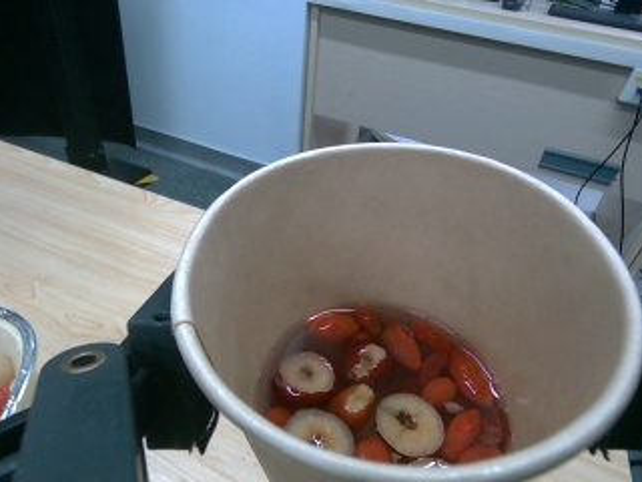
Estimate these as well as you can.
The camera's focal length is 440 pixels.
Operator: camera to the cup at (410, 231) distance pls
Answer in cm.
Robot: approximately 12.2 centimeters
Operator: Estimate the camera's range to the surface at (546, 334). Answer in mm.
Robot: approximately 88 millimeters
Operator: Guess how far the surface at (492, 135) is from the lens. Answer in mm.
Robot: approximately 1307 millimeters
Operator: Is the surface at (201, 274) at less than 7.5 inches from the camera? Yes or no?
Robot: yes
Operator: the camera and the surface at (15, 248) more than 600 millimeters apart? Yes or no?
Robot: no
